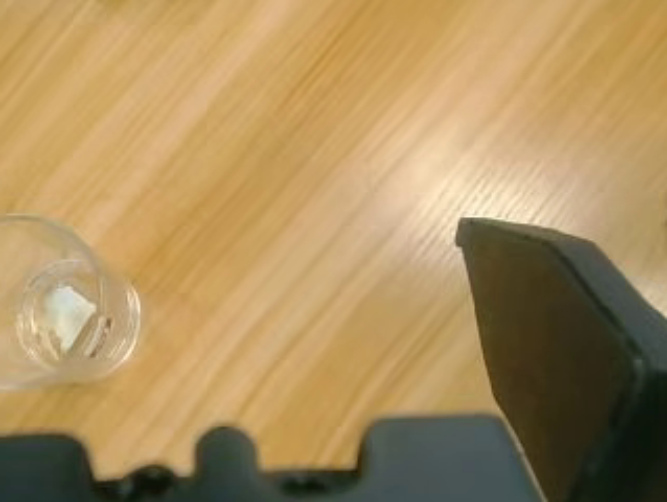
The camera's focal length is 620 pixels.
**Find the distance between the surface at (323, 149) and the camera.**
33.8 centimetres

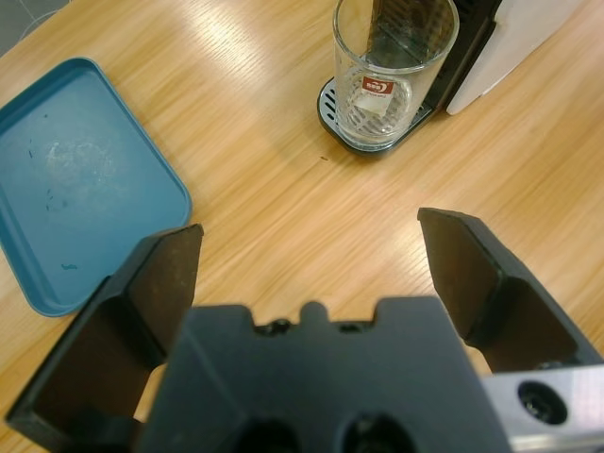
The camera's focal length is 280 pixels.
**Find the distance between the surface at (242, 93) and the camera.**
28.2 centimetres

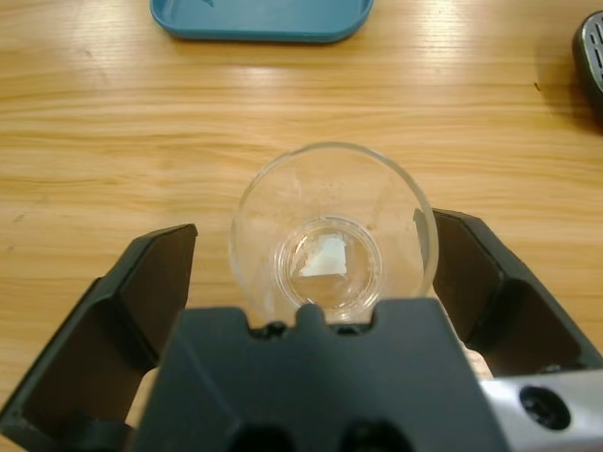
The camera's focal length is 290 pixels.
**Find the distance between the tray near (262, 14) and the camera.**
23.3 centimetres

